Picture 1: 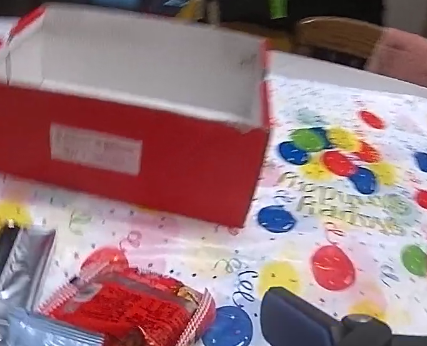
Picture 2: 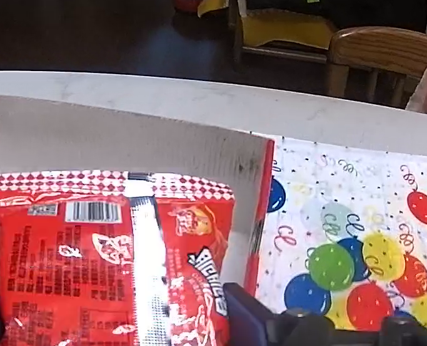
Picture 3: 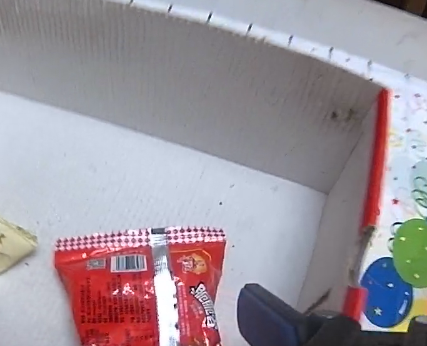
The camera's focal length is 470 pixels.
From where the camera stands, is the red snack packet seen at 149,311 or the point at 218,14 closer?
red snack packet seen at 149,311
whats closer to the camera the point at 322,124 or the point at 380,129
point at 380,129
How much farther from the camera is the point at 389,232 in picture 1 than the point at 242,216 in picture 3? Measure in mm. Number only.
148
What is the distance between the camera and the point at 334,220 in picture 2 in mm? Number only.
443
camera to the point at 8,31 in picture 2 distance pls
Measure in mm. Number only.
2382
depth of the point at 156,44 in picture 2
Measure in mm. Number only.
2311
